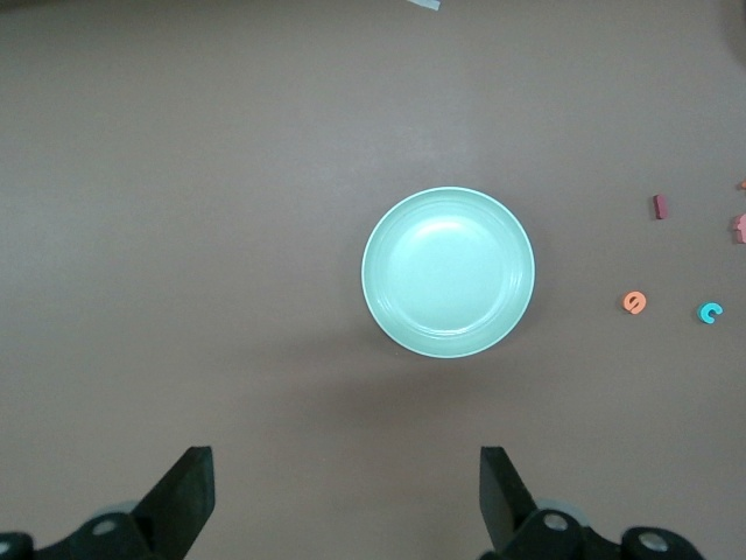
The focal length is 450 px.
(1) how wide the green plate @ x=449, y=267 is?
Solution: roughly 197 mm
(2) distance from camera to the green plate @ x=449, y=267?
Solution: roughly 536 mm
